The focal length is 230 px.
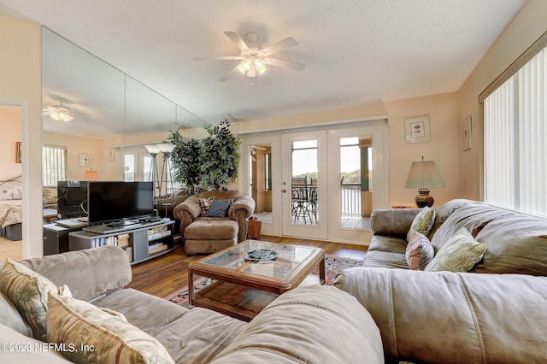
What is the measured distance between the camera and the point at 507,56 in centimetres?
188

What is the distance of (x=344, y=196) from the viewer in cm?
399

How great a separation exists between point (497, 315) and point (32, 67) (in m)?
3.79

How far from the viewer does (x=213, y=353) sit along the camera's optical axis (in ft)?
2.92

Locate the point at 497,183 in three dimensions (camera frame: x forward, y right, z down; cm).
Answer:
(213, 210, 1)

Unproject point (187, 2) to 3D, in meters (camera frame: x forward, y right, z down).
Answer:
(1.75, -0.66, -1.37)

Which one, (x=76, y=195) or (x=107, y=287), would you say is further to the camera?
(x=76, y=195)

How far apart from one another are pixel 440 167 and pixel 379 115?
3.78 ft

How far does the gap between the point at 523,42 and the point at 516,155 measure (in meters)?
0.84

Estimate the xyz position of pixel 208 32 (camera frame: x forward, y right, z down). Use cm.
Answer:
(207, -58, -135)

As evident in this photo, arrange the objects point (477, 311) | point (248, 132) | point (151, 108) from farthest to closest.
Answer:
point (248, 132) > point (151, 108) > point (477, 311)

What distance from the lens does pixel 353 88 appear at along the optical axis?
3168 millimetres

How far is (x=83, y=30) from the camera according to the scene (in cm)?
215

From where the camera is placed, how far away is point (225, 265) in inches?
73.6

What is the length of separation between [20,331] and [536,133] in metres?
2.82

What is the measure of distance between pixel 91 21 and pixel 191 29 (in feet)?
2.94

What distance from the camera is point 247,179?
478cm

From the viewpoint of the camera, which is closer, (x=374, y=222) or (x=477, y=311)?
(x=477, y=311)

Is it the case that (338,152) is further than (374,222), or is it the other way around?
(338,152)

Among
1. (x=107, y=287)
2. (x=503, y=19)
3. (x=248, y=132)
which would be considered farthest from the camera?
(x=248, y=132)

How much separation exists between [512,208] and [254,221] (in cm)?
294

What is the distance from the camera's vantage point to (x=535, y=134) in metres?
1.61

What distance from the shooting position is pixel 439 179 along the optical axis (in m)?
2.77
